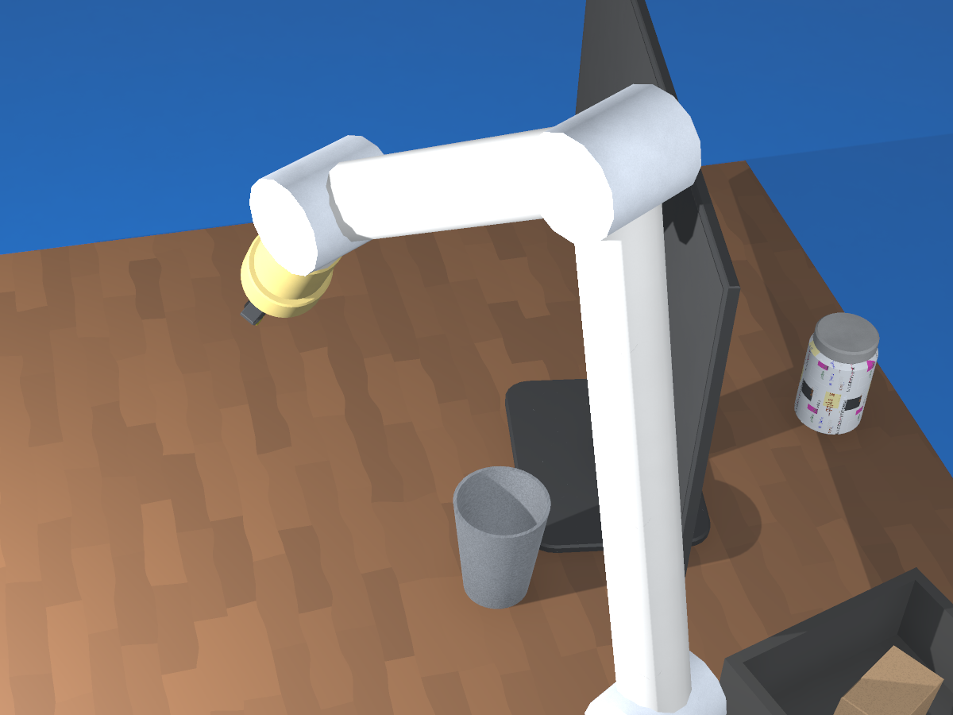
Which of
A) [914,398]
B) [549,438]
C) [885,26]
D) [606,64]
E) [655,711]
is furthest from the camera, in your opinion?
[885,26]

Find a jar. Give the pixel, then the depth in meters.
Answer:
(837,373), 1.549 meters

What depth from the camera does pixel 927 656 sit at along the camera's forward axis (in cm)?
139.6

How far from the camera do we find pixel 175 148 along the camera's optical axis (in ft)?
11.262

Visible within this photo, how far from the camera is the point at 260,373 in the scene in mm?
1641

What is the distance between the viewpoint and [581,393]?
162.4cm

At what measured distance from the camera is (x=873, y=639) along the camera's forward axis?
1.407 m

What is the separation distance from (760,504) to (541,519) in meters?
0.249

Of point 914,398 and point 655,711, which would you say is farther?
point 914,398

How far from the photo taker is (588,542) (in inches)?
58.25

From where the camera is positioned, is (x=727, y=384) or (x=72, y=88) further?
(x=72, y=88)

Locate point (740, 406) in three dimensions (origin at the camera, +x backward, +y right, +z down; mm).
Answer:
(-1634, 261, 48)

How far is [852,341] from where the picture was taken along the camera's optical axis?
154.6 centimetres

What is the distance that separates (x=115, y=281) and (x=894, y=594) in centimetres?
85.9

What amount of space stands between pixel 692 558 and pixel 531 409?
0.226m

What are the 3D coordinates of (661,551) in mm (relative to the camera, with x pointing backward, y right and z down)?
(-1061, 119, 125)

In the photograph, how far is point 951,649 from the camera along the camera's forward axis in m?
1.363

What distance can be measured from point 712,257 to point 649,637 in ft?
0.838
